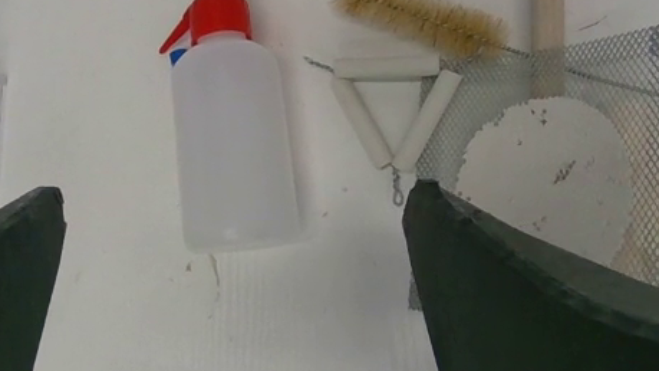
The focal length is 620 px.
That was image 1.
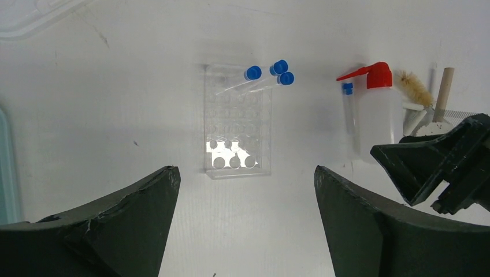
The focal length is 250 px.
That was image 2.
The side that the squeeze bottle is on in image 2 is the right.
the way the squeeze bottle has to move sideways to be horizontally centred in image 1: right.
